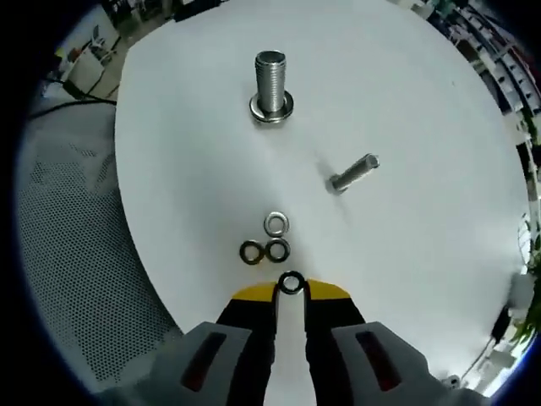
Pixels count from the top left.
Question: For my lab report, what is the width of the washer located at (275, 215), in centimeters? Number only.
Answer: 2

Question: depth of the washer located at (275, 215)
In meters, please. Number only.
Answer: 0.14

